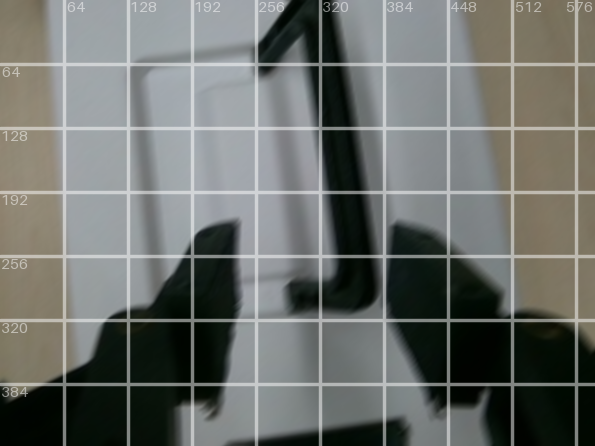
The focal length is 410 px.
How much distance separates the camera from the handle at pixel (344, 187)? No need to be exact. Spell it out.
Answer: Eleven centimetres.
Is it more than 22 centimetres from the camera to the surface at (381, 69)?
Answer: No.
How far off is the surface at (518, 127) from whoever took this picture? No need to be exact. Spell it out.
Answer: Thirty-two centimetres.
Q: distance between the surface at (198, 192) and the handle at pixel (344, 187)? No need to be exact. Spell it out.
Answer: Eight centimetres.
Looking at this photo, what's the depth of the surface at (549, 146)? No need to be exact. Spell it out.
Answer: Thirty-two centimetres.
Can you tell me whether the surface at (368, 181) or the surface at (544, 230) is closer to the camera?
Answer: The surface at (368, 181).
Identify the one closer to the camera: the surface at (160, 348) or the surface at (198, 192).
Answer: The surface at (160, 348).
